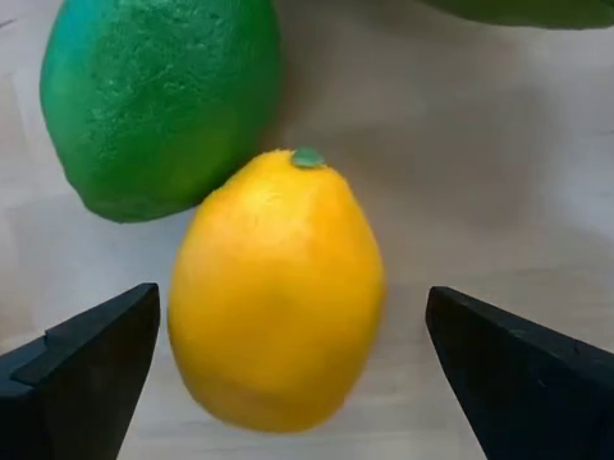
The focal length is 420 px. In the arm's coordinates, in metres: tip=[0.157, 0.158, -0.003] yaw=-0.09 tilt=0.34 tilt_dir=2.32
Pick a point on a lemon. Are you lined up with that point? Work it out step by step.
Lemon: pixel (275, 291)
Where the gripper would land: (303, 305)
Error right in the image ≈ 0.001 m
Error up in the image ≈ 0.012 m
Image right, in the arm's axes = (cos(yaw), sin(yaw)) = (cos(-0.09), sin(-0.09)) = (0.996, -0.090)
Image up, in the arm's axes = (-sin(yaw), cos(yaw)) = (0.090, 0.996)
Move = error right · image right + error up · image up = 0.001 · (0.996, -0.090) + 0.012 · (0.090, 0.996) = (0.002, 0.012) m
Goal = tip + move = (0.157, 0.158) + (0.002, 0.012) = (0.159, 0.170) m
Length of the move = √(0.002² + 0.012²) = 0.012 m
Lined up (within 0.02 m)? 0.012 < 0.02, so yes
